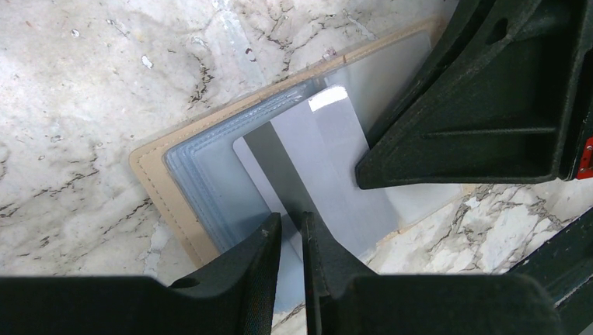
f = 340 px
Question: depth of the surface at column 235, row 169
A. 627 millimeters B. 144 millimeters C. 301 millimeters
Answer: B.

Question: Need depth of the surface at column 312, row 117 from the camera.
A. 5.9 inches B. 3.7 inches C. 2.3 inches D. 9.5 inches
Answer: A.

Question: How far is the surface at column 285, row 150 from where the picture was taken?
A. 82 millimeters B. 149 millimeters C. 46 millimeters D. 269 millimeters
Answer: B.

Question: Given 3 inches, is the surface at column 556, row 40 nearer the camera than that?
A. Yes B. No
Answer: B.

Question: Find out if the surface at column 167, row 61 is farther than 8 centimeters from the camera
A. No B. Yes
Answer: B.

